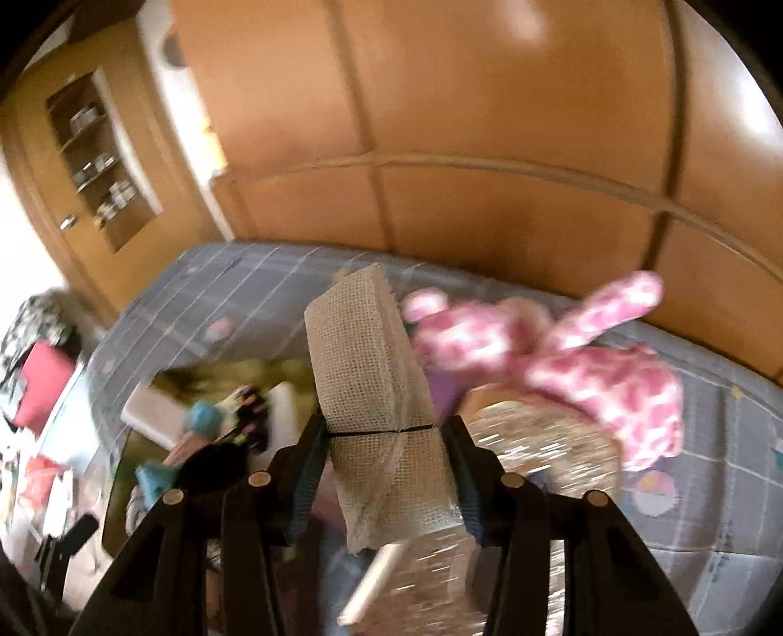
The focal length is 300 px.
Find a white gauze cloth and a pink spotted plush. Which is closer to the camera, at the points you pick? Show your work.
White gauze cloth: at (395, 480), depth ≈ 9.6 cm
Pink spotted plush: at (512, 343), depth ≈ 21.0 cm
Comparison: 9.6 < 21.0
Closer to the camera: white gauze cloth
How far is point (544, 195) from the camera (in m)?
0.28
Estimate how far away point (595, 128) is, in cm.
19.0
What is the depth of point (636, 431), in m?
0.14
